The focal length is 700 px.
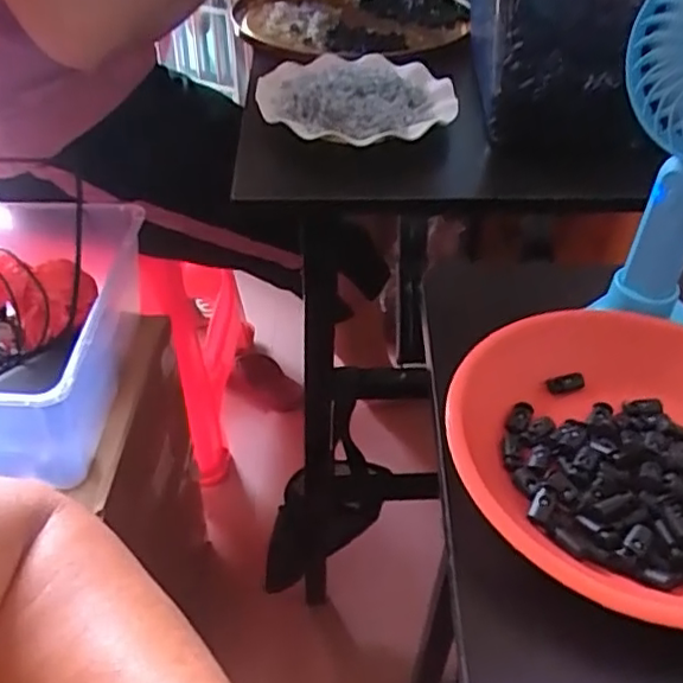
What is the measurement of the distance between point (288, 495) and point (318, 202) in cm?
47.8

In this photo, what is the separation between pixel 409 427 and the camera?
1340 millimetres

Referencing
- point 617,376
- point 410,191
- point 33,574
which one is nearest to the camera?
point 33,574

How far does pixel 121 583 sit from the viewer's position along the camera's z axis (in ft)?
0.959

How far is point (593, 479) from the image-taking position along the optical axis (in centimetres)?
34.5

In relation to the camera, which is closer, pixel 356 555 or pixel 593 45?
pixel 593 45

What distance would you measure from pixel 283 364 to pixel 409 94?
3.308 ft

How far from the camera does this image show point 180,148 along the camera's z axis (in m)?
0.955

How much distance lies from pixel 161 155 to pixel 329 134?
0.412 m

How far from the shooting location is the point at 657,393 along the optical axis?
395 mm

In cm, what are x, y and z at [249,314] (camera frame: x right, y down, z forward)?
(-20.0, -5.8, 153.3)

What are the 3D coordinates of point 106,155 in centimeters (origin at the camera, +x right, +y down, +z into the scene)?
(-30.4, -23.9, 90.7)

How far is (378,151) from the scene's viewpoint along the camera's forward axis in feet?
2.022

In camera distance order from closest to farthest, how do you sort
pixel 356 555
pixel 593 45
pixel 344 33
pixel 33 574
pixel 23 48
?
pixel 33 574 < pixel 593 45 < pixel 23 48 < pixel 344 33 < pixel 356 555

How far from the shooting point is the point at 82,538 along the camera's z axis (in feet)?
1.008

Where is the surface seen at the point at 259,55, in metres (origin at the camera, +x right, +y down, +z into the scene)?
(-0.094, -0.325, 0.799)

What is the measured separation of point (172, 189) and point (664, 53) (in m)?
0.736

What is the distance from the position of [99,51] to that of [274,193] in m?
0.340

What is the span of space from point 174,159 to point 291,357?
706mm

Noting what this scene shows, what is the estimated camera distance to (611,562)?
0.321 m

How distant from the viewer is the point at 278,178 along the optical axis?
57.9 centimetres

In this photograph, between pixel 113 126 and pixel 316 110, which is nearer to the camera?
pixel 316 110

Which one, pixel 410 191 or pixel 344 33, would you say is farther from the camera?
pixel 344 33
